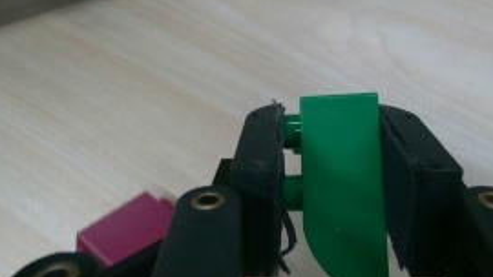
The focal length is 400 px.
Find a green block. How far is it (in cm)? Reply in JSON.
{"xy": [346, 232], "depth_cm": 9.3}
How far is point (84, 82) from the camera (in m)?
0.186
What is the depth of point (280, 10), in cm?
19.1
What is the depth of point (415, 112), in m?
0.166
